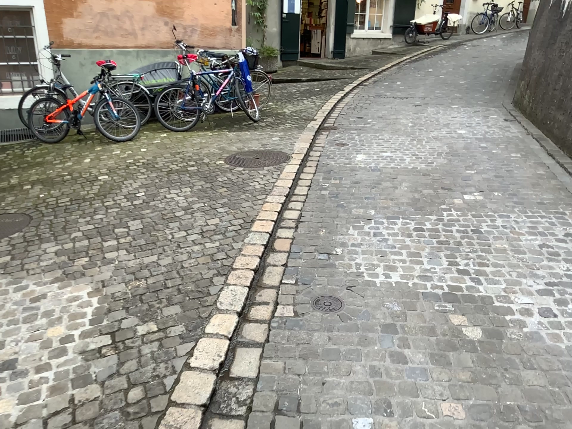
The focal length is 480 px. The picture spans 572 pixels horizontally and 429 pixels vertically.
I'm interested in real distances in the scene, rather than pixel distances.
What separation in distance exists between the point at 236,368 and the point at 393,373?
2.31ft

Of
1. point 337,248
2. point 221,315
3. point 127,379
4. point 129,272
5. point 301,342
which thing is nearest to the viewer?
point 127,379

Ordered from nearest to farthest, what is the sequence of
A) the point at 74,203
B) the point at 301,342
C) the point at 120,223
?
1. the point at 301,342
2. the point at 120,223
3. the point at 74,203

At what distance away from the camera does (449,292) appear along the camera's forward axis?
272 cm

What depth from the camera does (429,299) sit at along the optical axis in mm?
2664

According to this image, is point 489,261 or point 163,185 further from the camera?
point 163,185

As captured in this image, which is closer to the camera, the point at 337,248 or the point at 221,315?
the point at 221,315

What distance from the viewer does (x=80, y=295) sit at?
2.76m

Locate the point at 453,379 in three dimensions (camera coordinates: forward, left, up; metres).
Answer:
(2.08, -0.75, -0.72)

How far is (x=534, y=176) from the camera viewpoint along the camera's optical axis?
15.2 feet

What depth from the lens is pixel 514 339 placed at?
2332 mm

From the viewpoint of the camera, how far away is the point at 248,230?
3.53 meters

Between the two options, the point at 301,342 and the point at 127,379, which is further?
the point at 301,342

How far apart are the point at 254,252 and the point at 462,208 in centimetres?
184

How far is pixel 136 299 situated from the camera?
2680 mm

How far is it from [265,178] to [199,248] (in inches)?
61.5

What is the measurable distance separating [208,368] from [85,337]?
2.31ft

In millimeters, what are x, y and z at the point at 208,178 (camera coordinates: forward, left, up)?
(4711, 728, 357)

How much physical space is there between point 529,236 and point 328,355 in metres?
2.00

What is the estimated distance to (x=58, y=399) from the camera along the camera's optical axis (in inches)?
76.8

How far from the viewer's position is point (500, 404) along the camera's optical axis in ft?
6.42

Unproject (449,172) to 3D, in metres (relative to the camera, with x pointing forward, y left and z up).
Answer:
(4.78, -1.69, 0.43)

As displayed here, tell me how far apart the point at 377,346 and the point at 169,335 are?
1.02 metres
